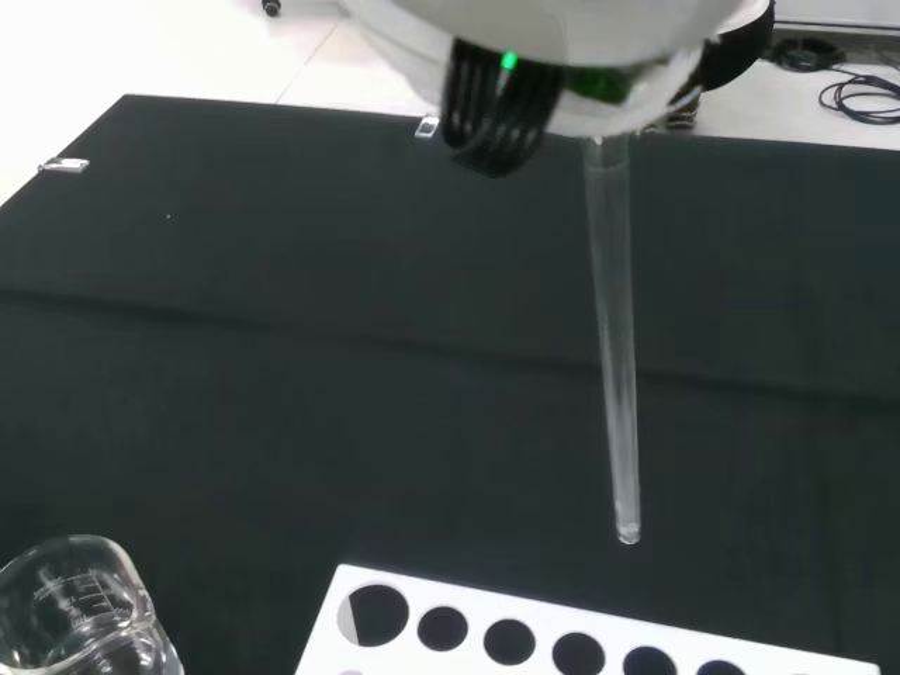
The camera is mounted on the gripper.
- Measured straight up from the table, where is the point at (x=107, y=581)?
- It's 65 mm up.
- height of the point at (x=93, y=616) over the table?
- Its height is 40 mm.
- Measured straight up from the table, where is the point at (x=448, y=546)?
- Its height is 0 mm.
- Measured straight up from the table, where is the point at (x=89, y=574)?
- Its height is 70 mm.
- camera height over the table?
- The camera is at 422 mm.
